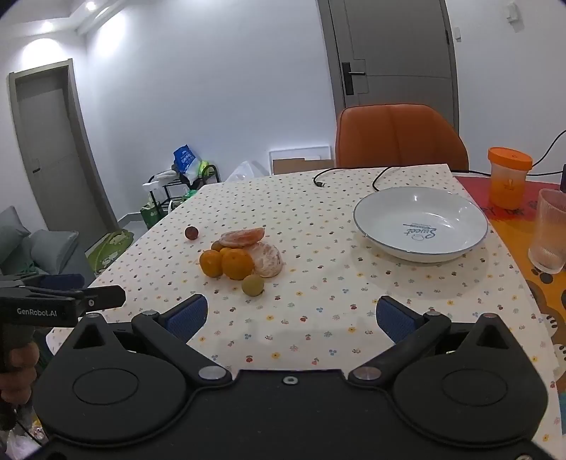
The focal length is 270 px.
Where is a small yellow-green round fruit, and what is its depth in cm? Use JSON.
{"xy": [252, 285], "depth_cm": 31.5}
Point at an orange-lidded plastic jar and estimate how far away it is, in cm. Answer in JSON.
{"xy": [512, 165], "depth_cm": 34.5}
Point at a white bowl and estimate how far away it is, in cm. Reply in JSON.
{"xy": [417, 224], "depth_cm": 39.0}
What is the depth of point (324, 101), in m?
1.65
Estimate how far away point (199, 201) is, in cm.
65.5
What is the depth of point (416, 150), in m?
0.78
